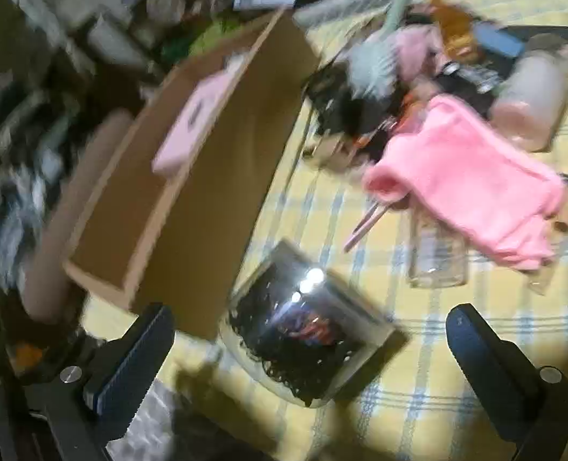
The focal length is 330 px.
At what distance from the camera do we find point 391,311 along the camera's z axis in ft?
0.662

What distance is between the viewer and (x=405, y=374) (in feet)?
0.577

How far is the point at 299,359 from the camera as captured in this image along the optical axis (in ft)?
0.510

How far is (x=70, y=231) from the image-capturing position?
0.820 meters

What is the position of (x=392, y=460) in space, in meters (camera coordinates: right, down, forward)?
(0.059, 0.136, 0.152)

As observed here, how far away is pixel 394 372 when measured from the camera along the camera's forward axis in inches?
7.10

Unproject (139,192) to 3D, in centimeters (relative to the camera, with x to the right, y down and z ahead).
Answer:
(-20.6, -5.1, 43.8)

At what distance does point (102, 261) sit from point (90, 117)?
0.846 metres

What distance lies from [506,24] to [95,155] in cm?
106.4

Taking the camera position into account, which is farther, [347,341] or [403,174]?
[403,174]

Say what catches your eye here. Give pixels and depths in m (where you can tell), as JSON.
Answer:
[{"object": "pale bottle", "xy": [533, 97], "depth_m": 0.158}, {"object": "clear bottle", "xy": [436, 253]}, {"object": "pink cloth", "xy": [473, 183], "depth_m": 0.175}]

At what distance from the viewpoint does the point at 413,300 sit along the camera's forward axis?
0.196 metres

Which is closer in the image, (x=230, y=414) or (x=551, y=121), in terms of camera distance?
(x=551, y=121)

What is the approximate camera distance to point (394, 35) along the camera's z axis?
23.3 cm

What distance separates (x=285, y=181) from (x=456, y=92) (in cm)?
17.5

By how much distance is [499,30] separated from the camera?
0.735 ft

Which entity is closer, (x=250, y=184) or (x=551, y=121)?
(x=551, y=121)

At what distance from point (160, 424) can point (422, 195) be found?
303 millimetres
